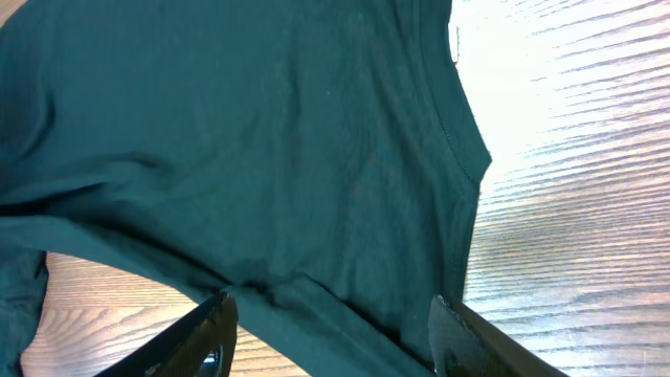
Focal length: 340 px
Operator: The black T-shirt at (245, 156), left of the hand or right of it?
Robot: Left
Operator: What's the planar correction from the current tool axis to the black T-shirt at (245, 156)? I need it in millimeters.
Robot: Left 78 millimeters / down 30 millimeters
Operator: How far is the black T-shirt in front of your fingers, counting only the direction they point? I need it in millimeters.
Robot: Around 214 millimeters
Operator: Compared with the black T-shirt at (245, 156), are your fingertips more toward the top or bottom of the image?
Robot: Bottom
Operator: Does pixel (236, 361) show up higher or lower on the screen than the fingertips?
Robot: Lower
